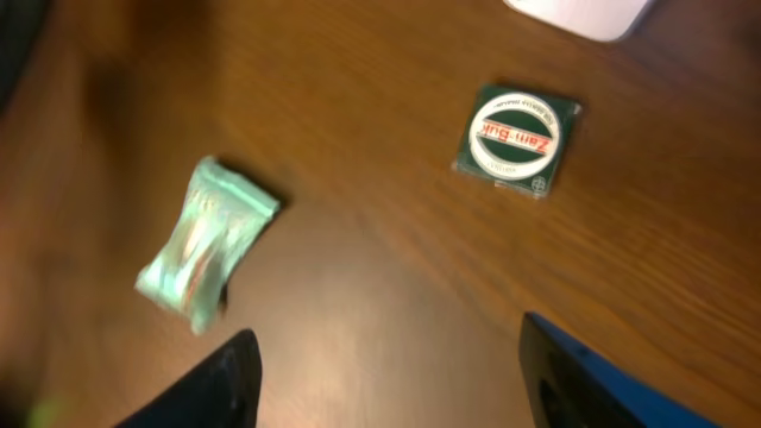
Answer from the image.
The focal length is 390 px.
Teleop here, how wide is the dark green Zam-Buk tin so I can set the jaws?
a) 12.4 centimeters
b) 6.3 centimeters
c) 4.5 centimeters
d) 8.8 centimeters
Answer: b)
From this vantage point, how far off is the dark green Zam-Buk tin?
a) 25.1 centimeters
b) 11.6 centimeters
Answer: a)
